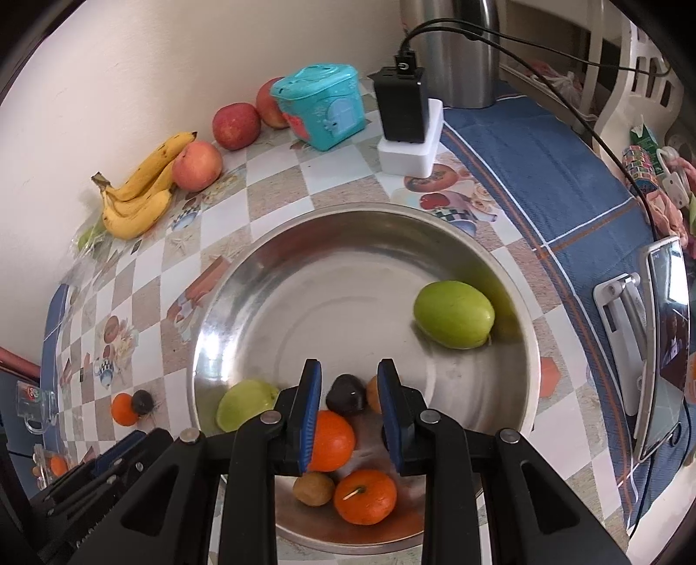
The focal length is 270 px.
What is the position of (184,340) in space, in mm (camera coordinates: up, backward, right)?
(-40, -219, -155)

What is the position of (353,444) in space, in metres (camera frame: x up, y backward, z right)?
(-0.084, -0.137, 0.004)

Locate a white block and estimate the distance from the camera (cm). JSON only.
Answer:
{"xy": [407, 158], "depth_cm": 20.6}

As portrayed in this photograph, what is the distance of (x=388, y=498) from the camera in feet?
0.383

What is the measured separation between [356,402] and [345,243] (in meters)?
0.114

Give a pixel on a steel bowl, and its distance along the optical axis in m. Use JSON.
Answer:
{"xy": [304, 277], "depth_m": 0.206}

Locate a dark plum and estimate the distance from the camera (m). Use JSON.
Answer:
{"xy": [345, 393], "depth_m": 0.150}

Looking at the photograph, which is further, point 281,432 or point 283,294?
point 283,294

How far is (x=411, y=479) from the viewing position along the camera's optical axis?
13.7 cm

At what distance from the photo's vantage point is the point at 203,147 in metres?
0.262

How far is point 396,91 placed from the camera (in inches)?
6.05

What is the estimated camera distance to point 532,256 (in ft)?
0.551

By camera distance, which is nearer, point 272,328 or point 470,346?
point 470,346

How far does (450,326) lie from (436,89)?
30.9cm

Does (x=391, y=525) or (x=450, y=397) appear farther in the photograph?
(x=450, y=397)

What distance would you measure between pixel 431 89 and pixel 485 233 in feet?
0.750

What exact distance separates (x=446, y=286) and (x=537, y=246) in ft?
0.336

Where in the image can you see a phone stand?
(625,355)

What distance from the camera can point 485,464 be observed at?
2.46 inches

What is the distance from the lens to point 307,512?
0.428 ft

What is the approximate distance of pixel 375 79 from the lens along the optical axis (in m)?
0.154
